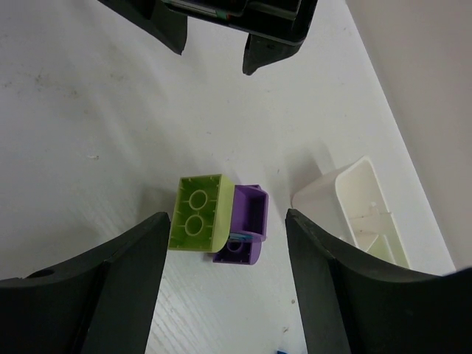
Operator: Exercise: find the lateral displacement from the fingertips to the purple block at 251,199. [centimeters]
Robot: 1.6 centimeters to the right, roughly.
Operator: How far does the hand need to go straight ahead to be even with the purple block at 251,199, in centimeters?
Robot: 4.4 centimeters along the approach axis.
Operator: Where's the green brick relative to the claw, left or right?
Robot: For the green brick, it's left.
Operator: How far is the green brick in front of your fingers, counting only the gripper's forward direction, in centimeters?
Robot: Looks like 1.0 centimeters.
